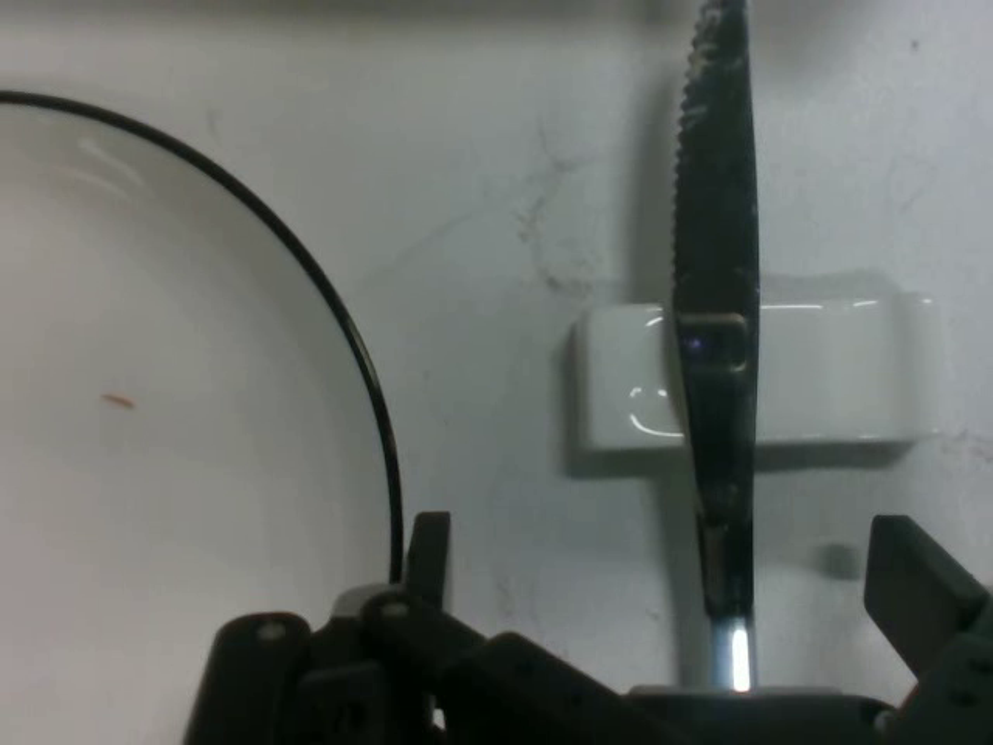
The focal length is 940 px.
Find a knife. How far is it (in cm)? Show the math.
Pixel: (716, 267)
Opposite edges: (677, 345), (757, 345)
Size in pixels = 757 - 677 = 80 px
Physical size ≈ 1.5 cm
Depth = focal length * physical size / size in pixels = 940 * 1.5 / 80 = 17.6 cm
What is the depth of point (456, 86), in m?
0.206
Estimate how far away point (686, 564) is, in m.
0.194
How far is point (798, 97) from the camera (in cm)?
20.2
